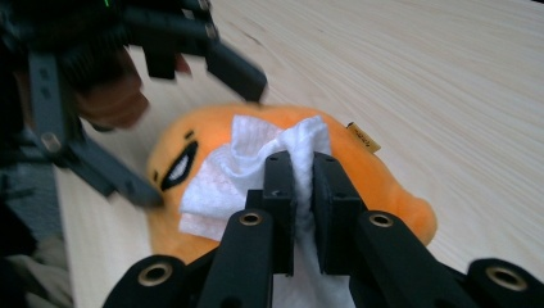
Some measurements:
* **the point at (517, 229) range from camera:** 18 centimeters
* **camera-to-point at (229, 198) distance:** 9 centimeters
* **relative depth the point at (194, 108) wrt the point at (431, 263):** 24 centimeters
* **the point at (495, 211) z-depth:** 19 centimeters
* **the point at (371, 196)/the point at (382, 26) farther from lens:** the point at (382, 26)
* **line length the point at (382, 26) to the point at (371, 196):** 34 centimeters
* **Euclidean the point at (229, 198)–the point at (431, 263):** 6 centimeters
